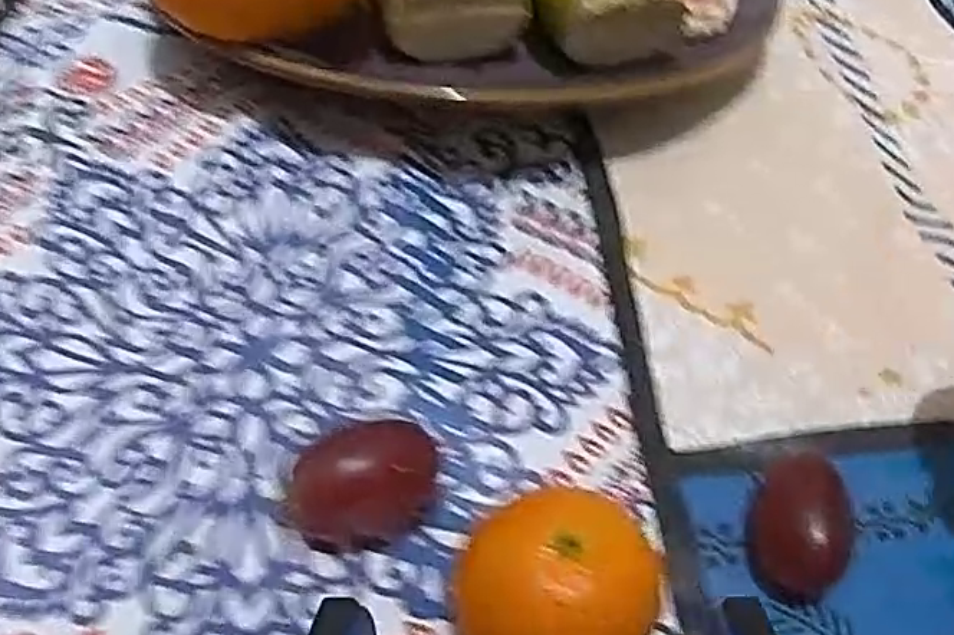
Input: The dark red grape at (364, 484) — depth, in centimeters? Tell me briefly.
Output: Close to 14.5 centimetres.
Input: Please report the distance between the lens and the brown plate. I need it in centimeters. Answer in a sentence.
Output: Its depth is about 20.2 centimetres.
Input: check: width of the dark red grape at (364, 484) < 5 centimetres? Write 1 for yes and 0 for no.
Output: 1
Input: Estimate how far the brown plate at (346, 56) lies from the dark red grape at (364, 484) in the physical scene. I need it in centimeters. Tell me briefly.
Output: About 11.5 centimetres apart.
